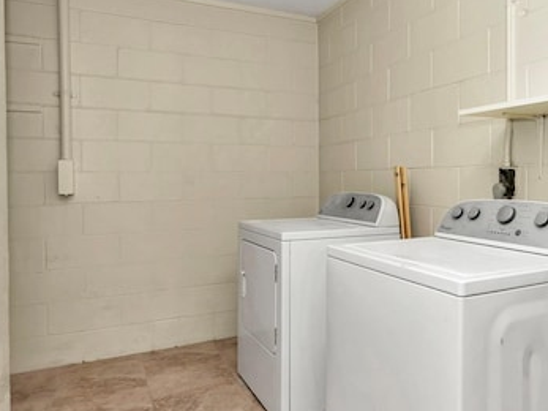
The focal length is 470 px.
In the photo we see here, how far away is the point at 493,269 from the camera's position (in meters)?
1.15

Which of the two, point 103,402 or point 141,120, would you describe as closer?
point 103,402

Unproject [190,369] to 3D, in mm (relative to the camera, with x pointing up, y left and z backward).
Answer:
(-940, 460, -2880)

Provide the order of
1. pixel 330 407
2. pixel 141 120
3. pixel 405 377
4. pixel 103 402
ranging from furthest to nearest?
pixel 141 120
pixel 103 402
pixel 330 407
pixel 405 377

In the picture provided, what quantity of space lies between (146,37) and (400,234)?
2049 mm

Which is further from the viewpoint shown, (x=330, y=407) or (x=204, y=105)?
(x=204, y=105)

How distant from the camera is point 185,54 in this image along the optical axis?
3181mm

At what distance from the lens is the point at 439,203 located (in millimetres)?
2210

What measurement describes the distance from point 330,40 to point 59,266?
2258mm

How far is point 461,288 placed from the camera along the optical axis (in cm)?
105

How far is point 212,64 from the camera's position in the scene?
10.6 ft

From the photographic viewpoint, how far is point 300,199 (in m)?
3.47

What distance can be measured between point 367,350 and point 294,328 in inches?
30.6

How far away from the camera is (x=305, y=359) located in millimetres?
2163

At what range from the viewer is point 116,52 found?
3.05m

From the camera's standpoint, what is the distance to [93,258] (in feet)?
10.1

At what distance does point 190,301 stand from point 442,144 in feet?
6.46

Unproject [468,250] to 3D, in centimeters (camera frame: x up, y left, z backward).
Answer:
(-15, -65, -149)

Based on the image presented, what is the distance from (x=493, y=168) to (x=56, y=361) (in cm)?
269

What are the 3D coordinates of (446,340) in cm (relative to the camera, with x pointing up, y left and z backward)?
(-32, -41, -109)

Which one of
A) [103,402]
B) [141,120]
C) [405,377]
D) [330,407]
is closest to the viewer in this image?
[405,377]

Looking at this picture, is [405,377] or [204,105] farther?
[204,105]

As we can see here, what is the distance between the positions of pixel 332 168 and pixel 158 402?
1.76 metres
